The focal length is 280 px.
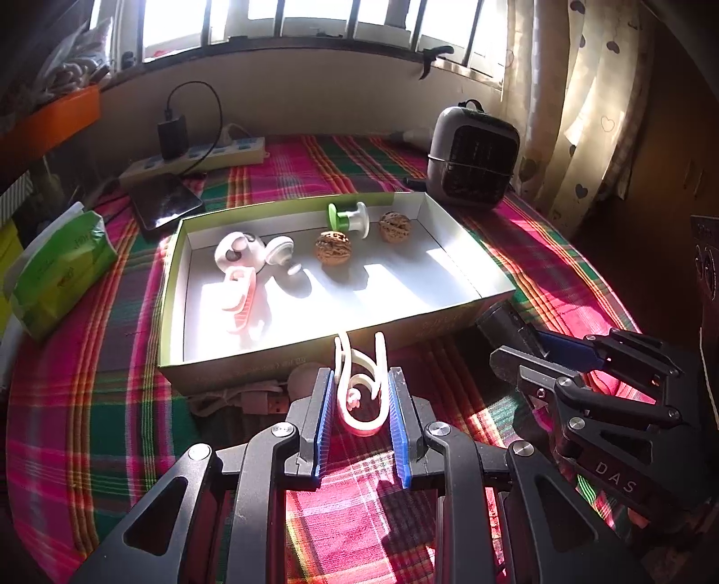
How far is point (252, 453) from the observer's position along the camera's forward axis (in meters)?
0.065

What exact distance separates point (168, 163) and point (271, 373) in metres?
0.389

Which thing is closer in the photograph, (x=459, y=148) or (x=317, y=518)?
(x=317, y=518)

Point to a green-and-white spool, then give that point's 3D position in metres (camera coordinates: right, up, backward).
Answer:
(348, 219), at (-0.010, 0.075, -0.235)

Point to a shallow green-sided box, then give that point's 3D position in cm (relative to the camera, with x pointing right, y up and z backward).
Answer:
(314, 353), at (-2.4, -2.5, -14.5)

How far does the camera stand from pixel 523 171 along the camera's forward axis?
0.422m

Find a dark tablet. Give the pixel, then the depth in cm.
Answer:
(166, 202), 25.7 cm

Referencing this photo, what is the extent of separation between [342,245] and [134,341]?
0.591ft

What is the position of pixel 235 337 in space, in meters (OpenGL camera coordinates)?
(-0.082, -0.021, -0.170)

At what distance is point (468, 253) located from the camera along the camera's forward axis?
0.230 meters

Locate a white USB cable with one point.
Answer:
[252,397]

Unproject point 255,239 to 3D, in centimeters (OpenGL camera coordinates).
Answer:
(-8.5, 5.5, -21.2)

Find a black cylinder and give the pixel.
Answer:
(503, 321)

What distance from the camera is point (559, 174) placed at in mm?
624

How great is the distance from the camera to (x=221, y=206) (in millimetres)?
271

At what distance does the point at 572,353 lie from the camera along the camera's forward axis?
4.91 inches

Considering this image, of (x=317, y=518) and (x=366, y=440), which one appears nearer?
(x=317, y=518)

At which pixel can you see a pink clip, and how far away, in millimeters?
(240, 296), 169 millimeters

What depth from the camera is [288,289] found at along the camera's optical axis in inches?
8.03

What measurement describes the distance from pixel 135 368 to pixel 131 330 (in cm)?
3.5

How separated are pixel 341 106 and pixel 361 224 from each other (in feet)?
1.293

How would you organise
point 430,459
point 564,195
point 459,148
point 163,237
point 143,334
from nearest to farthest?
point 430,459, point 143,334, point 163,237, point 459,148, point 564,195

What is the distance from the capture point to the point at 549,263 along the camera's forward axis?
292mm
